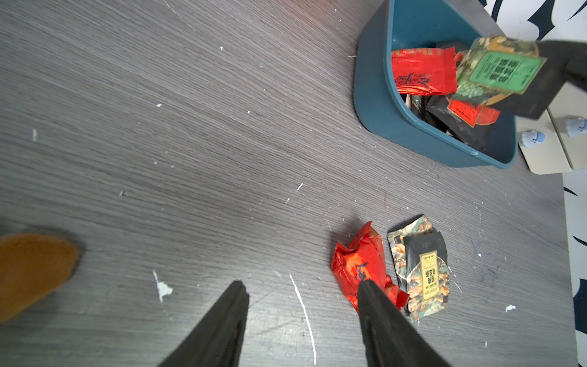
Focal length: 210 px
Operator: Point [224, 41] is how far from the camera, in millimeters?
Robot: roughly 186mm
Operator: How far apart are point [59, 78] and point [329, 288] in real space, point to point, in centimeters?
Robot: roughly 25.6cm
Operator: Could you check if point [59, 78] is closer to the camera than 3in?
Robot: no
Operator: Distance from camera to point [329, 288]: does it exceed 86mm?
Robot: yes
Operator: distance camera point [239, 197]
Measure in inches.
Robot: roughly 6.9in
